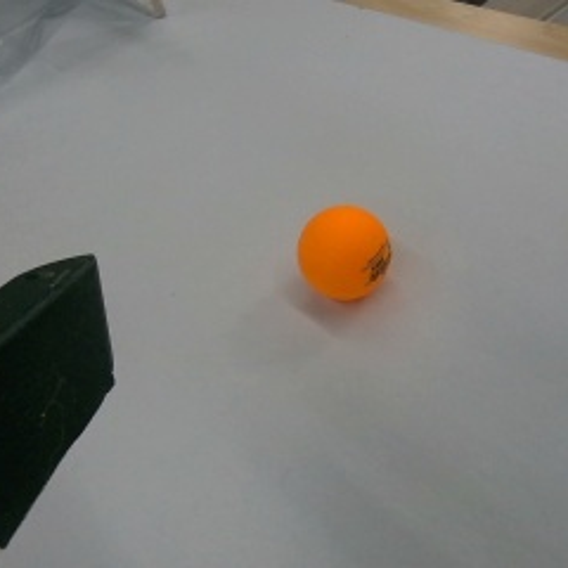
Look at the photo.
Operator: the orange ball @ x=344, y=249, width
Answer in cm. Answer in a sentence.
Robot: Edge to edge, the orange ball @ x=344, y=249 spans 3.7 cm.
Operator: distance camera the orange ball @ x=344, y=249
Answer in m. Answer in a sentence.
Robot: The camera is separated from the orange ball @ x=344, y=249 by 0.206 m.
